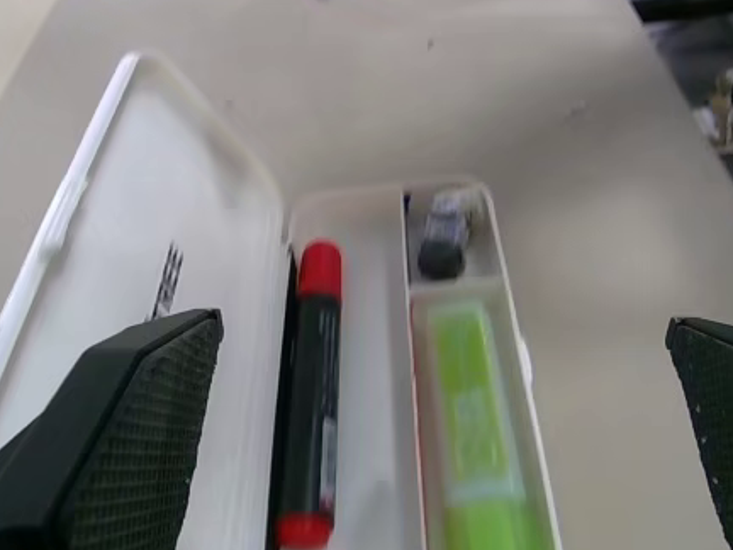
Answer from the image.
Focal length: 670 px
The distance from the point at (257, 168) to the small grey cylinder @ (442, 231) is 8.1 centimetres.
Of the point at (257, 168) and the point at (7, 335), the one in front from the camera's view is the point at (7, 335).
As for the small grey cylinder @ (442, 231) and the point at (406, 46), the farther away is the point at (406, 46).
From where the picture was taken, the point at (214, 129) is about 25.9 centimetres away.
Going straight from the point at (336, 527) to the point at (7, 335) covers 10.9 centimetres.
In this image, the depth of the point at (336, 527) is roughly 20.1 centimetres.
